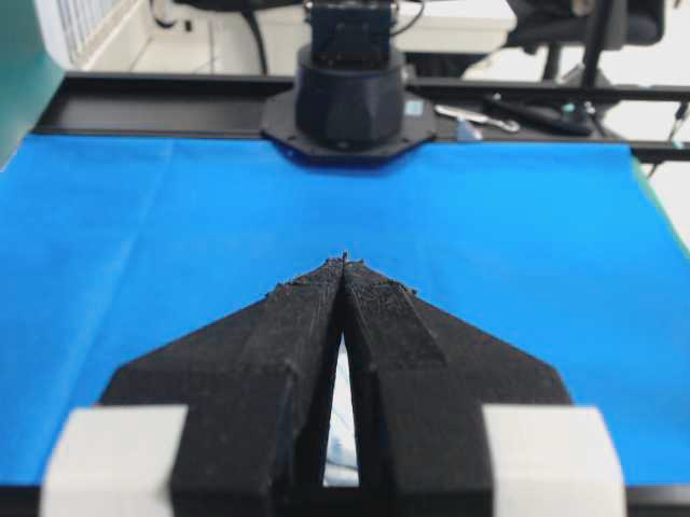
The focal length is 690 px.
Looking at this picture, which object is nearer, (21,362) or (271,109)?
(21,362)

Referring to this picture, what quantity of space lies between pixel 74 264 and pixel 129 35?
2.455 m

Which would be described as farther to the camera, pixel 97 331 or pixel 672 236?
pixel 672 236

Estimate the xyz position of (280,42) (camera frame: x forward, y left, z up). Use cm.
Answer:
(147.8, 11.2, 45.5)

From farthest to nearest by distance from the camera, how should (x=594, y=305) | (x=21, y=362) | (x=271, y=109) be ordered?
(x=271, y=109) → (x=594, y=305) → (x=21, y=362)

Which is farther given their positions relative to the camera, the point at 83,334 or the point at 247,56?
the point at 247,56

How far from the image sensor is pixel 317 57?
0.752 meters

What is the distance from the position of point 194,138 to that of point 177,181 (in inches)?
3.68

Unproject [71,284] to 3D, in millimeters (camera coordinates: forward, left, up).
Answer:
(569, 217, -26)

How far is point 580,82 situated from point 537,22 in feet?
3.995

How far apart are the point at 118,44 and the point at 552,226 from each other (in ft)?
7.880

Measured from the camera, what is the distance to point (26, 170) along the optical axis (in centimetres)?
72.8

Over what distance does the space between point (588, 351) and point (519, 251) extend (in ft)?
0.433

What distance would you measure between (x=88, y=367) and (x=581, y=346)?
1.190ft

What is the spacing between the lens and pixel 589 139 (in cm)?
81.3

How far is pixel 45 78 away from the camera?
0.870m

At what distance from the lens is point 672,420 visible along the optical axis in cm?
45.8

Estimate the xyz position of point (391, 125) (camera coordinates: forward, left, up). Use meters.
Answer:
(0.771, -0.066, 0.144)

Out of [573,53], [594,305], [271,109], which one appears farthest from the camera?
[573,53]

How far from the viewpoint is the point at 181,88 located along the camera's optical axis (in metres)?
0.919

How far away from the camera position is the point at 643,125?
35.09 inches

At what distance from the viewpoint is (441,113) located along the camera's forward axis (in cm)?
87.6

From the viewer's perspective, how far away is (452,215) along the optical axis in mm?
665
